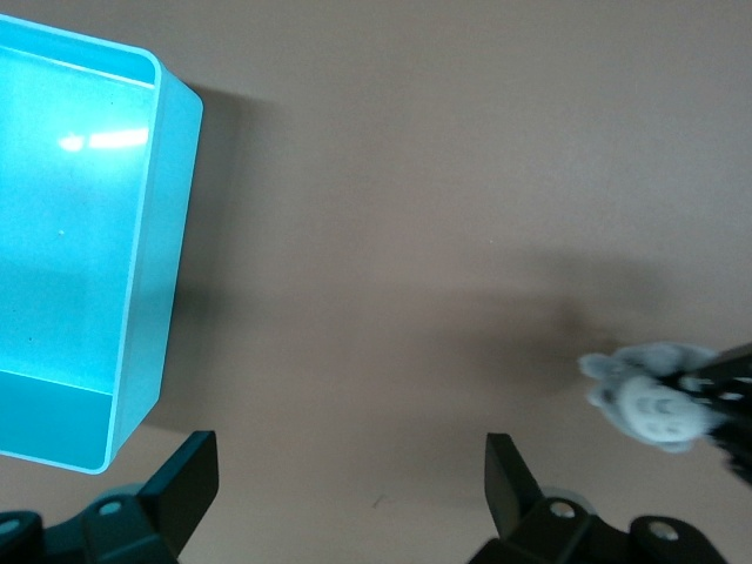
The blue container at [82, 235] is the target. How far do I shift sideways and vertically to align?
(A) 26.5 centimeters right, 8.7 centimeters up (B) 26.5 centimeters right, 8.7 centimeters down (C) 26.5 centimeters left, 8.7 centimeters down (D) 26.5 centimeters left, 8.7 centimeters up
D
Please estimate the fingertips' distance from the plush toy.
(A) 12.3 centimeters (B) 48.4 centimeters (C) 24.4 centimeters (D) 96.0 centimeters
C
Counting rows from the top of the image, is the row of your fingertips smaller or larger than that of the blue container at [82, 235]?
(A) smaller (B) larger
B
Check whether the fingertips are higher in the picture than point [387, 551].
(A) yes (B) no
A
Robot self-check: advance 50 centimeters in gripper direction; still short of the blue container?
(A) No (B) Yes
A
